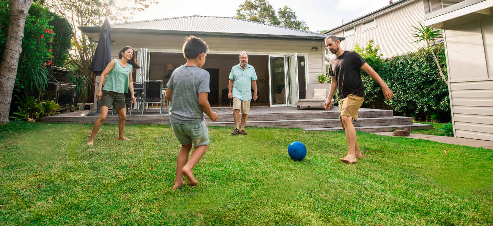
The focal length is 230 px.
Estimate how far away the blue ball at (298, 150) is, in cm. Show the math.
Edge pixels: (297, 141), (297, 160)
Actual span ≈ 22.5 cm
Span in pixels = 160 - 141 = 19 px
Depth = focal length · actual span / span in pixels = 230 · 22.5 / 19 = 272.4 cm
